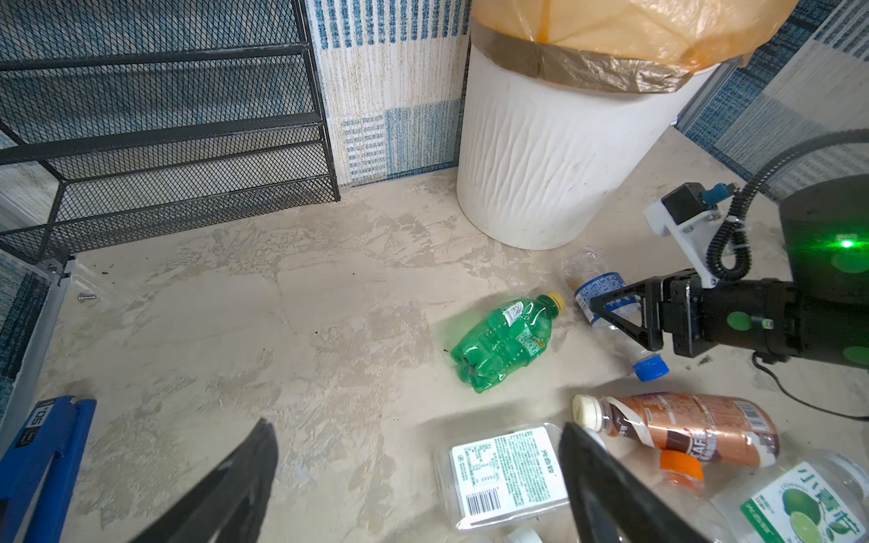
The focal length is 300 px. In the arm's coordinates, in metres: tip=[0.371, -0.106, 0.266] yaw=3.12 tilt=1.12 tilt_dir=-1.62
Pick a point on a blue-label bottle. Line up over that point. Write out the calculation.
Blue-label bottle: at (603, 288)
Going straight down, the gripper lands at: (404, 487)
Gap right in the image ≈ 0.234 m
Gap up in the image ≈ 0.176 m
Image right, in the arm's axes = (cos(yaw), sin(yaw)) = (cos(3.12), sin(3.12)) = (-1.000, 0.022)
Image up, in the arm's axes = (-sin(yaw), cos(yaw)) = (-0.022, -1.000)
Move = gap right * image right + gap up * image up = 0.234 * (-1.000, 0.022) + 0.176 * (-0.022, -1.000) = (-0.238, -0.171) m
Target = tip + move = (0.371, -0.106) + (-0.238, -0.171) = (0.133, -0.277) m
Distance to move = sqrt((-0.238)^2 + (-0.171)^2) = 0.293 m
Lined up to begin with (within 0.02 m)? 0.293 >= 0.02, so no
